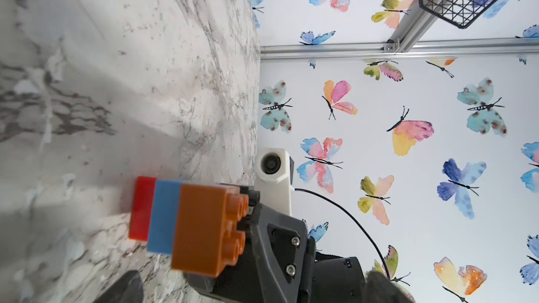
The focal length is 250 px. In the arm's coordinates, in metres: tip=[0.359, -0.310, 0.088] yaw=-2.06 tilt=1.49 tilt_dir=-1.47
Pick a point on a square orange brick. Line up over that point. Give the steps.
Square orange brick: pixel (206, 229)
Spot straight below the gripper: (71, 273)
Error right in the image ≈ -0.006 m (as if seen from straight overhead; perspective puts the point's pixel right of the landing spot)
Error up in the image ≈ 0.018 m
Image right, in the arm's axes = (cos(yaw), sin(yaw)) = (cos(-2.06), sin(-2.06)) = (-0.470, -0.883)
Image up, in the arm's axes = (-sin(yaw), cos(yaw)) = (0.883, -0.470)
Move = error right × image right + error up × image up = -0.006 × (-0.470, -0.883) + 0.018 × (0.883, -0.470) = (0.019, -0.003) m
Target = tip + move = (0.359, -0.310) + (0.019, -0.003) = (0.378, -0.313) m
Length of the move = √(0.019² + (-0.003)²) = 0.019 m
Already lined up (within 0.02 m)? 0.019 < 0.02, so yes
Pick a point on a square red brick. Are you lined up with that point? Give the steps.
Square red brick: pixel (142, 209)
Spot straight below the gripper: (71, 273)
Error right in the image ≈ 0.035 m
Error up in the image ≈ 0.019 m
Image right, in the arm's axes = (cos(yaw), sin(yaw)) = (cos(-2.06), sin(-2.06)) = (-0.470, -0.883)
Image up, in the arm's axes = (-sin(yaw), cos(yaw)) = (0.883, -0.470)
Move = error right × image right + error up × image up = 0.035 × (-0.470, -0.883) + 0.019 × (0.883, -0.470) = (0.000, -0.040) m
Target = tip + move = (0.359, -0.310) + (0.000, -0.040) = (0.359, -0.350) m
Length of the move = √(0.000² + (-0.040)²) = 0.040 m
Lined up (within 0.02 m)? 0.040 ≥ 0.02, so no
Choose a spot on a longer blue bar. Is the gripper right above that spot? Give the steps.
Longer blue bar: pixel (164, 216)
Spot straight below the gripper: (71, 273)
Error right in the image ≈ 0.012 m
Error up in the image ≈ 0.019 m
Image right, in the arm's axes = (cos(yaw), sin(yaw)) = (cos(-2.06), sin(-2.06)) = (-0.470, -0.883)
Image up, in the arm's axes = (-sin(yaw), cos(yaw)) = (0.883, -0.470)
Move = error right × image right + error up × image up = 0.012 × (-0.470, -0.883) + 0.019 × (0.883, -0.470) = (0.011, -0.020) m
Target = tip + move = (0.359, -0.310) + (0.011, -0.020) = (0.370, -0.330) m
Length of the move = √(0.011² + (-0.020)²) = 0.023 m
Lined up (within 0.02 m)? 0.023 ≥ 0.02, so no
